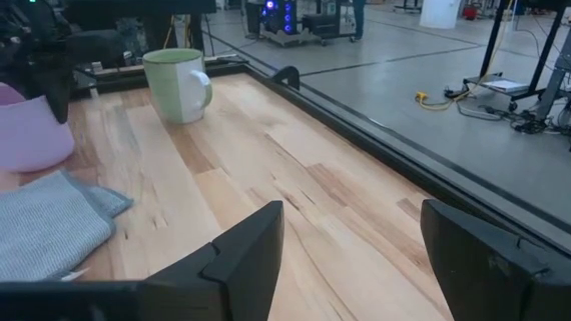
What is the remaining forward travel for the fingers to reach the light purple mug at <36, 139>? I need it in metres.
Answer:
0.268 m in the pointing direction.
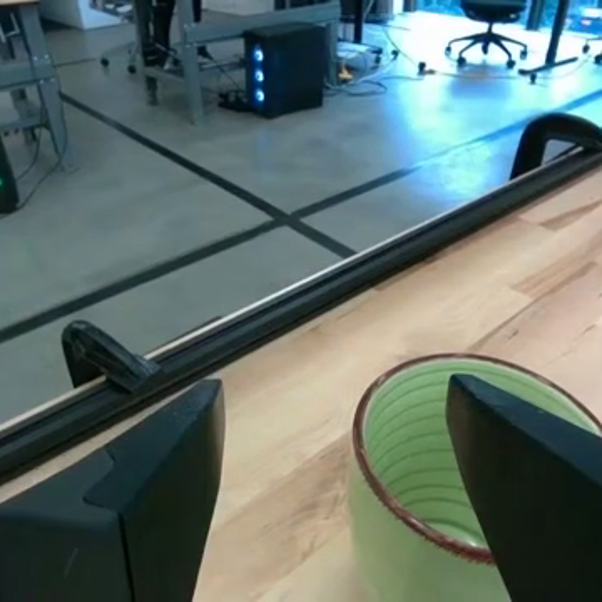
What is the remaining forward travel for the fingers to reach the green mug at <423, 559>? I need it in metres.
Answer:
0.035 m in the pointing direction.
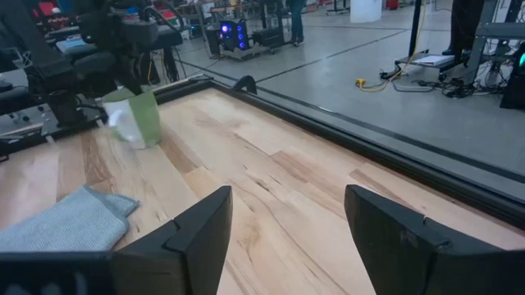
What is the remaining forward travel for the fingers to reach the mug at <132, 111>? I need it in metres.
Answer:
0.370 m in the pointing direction.
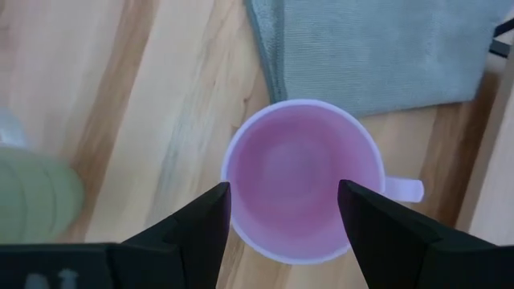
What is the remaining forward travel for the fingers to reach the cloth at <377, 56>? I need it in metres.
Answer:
0.135 m in the pointing direction.
